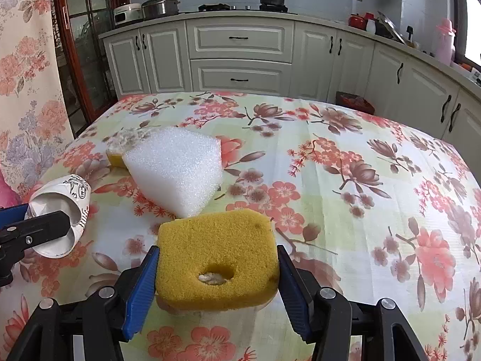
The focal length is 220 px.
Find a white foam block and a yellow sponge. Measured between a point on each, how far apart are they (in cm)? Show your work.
White foam block: at (175, 166), depth ≈ 15.8 cm
Yellow sponge: at (232, 244), depth ≈ 11.1 cm
Difference across the image ≈ 6.1 cm
Depth difference = 15.8 − 11.1 = 4.7 cm
Total distance = √(difference across the image² + depth difference²) = √(6.1² + 4.7²) = 7.7 cm
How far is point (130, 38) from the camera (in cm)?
125.9
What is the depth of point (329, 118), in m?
0.300
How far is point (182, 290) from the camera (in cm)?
9.7
